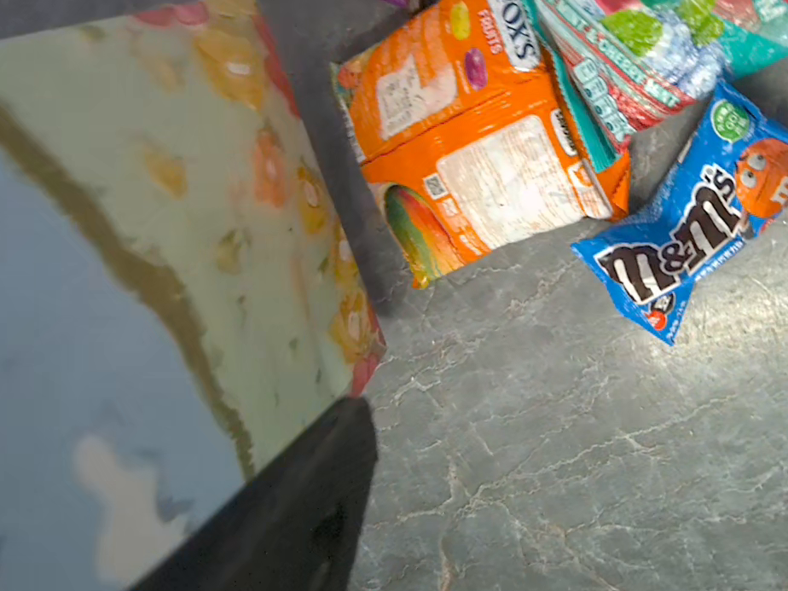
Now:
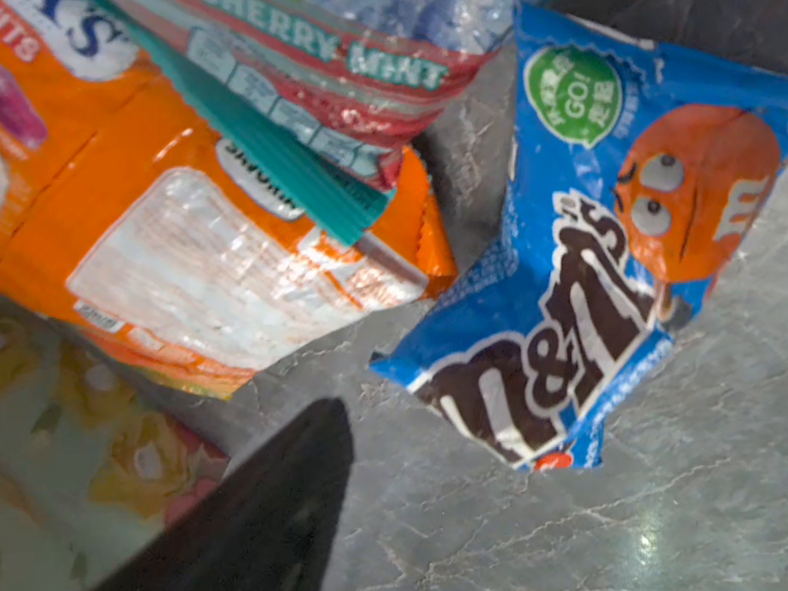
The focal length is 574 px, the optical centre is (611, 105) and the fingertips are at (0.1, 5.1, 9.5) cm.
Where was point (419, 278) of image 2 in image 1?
[609, 208]
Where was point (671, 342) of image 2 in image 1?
[742, 243]
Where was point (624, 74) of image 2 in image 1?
[752, 117]
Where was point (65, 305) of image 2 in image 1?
[419, 176]
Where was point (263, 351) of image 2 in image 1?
[510, 231]
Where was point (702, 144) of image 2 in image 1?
[775, 156]
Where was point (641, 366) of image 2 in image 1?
[726, 253]
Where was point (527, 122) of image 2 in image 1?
[705, 130]
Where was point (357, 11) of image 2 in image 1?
[659, 68]
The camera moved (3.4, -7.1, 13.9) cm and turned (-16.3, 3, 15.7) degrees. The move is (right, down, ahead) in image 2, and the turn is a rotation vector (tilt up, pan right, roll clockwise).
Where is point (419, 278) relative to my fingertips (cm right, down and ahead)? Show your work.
In image 1: (609, 208)
Lens distortion: small
With the camera's turn undone = (609, 208) rotated by (16.3, -3, -15.7) degrees = (585, 46)
Parallax in y = 46 - 278 = -232 px
Pixels from centre = 46 - 105 = -59 px
Depth = (focal length × move down - pixels from centre × move ahead) / parallax = (574 × (-7.1) - (-59) × 13.9) / (-232) = (-4075.4 - (-820.1)) / (-232) = -3255.3 / (-232) = 14.0 cm
Right of the camera ≈ -4.7 cm
Down from the camera ≈ 4.0 cm
Offset = (right, down, depth) - fingertips = (-4.7, 4.0, 14.0) - (0.1, 5.1, 9.5) = (-4.8, -1.1, 4.5) cm
Would closing now pinch that exact spot? no
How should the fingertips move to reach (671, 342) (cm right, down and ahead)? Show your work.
In image 1: (742, 243)
Lens distortion: small
With the camera's turn undone = (742, 243) rotated by (16.3, -3, -15.7) degrees = (718, 43)
Parallax in y = 43 - 342 = -299 px
Pixels from centre = 43 - 105 = -62 px
Depth = (focal length × move down - pixels from centre × move ahead) / parallax = (574 × (-7.1) - (-62) × 13.9) / (-299) = (-4075.4 - (-861.8)) / (-299) = -3213.6 / (-299) = 10.7 cm
Right of the camera ≈ 1.1 cm
Down from the camera ≈ 4.2 cm
Offset = (right, down, depth) - fingertips = (1.1, 4.2, 10.7) - (0.1, 5.1, 9.5) = (1.0, -0.9, 1.2) cm
Would closing now pinch that exact spot? no
